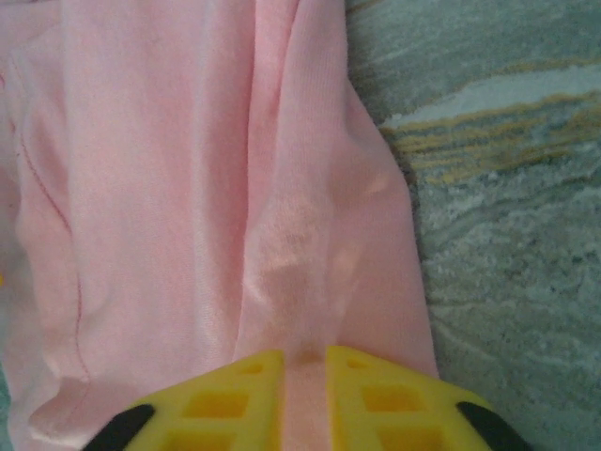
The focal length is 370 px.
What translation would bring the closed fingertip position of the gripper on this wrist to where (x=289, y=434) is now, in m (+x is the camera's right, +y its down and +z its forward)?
(-0.004, 0.019, 0.001)

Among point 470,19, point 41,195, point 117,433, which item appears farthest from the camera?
point 41,195

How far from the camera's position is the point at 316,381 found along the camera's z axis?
3.62 inches

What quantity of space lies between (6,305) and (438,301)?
0.231 meters

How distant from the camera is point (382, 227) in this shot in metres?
0.084

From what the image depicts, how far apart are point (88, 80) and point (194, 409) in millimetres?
115

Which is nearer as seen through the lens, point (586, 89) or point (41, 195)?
point (586, 89)

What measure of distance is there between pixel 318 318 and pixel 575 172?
6.2cm

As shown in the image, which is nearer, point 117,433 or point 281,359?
point 117,433

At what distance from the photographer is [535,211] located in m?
0.073

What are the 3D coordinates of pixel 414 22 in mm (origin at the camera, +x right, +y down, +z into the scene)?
(26, -47, 83)

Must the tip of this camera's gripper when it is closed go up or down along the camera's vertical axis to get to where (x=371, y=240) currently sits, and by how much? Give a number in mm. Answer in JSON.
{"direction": "up", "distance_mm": 32}

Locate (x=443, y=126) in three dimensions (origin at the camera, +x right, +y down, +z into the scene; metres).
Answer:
(0.032, -0.022, 0.081)

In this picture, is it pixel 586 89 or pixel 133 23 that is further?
pixel 133 23

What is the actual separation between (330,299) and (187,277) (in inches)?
2.05

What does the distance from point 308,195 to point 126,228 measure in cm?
7.8

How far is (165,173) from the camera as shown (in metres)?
0.118

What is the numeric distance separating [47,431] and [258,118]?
154 mm

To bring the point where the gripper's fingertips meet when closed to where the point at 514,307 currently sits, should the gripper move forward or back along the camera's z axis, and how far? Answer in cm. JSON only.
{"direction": "back", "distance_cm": 1.7}

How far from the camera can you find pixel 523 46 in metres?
0.073

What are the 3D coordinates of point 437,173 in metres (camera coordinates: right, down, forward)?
(0.031, -0.012, 0.083)

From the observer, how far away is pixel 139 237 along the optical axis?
0.414 ft

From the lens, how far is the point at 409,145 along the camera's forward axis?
86 millimetres

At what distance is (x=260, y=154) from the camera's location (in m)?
0.101

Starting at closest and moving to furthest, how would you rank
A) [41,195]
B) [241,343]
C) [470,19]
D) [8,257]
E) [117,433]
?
[117,433] < [470,19] < [241,343] < [41,195] < [8,257]

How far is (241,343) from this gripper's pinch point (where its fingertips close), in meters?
0.019

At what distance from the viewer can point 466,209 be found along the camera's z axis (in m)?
0.080
